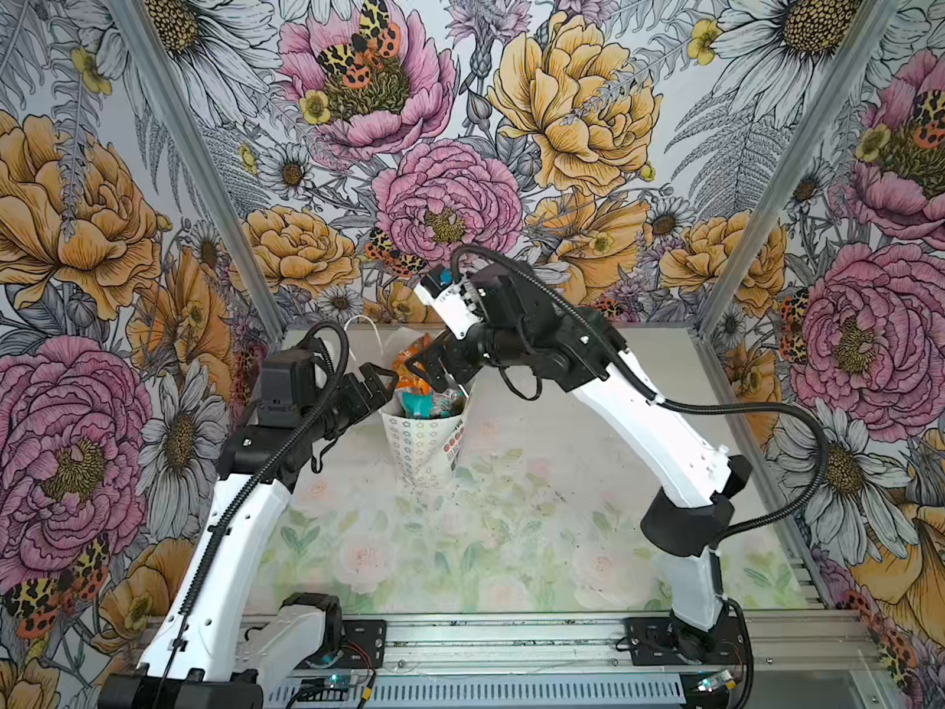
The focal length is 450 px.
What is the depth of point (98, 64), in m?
0.68
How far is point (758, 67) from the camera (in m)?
0.80
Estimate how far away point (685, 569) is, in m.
0.58
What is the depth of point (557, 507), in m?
0.91
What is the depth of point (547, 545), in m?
0.86
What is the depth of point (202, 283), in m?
0.94
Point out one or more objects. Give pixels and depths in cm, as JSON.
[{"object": "aluminium front rail", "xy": [416, 644], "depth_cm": 76.9}, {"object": "white vented cable duct", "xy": [616, 692], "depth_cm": 71.8}]
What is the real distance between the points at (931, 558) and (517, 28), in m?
1.06
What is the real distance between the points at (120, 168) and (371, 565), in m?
0.80
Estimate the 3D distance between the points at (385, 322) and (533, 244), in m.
0.48
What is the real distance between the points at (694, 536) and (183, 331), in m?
0.94
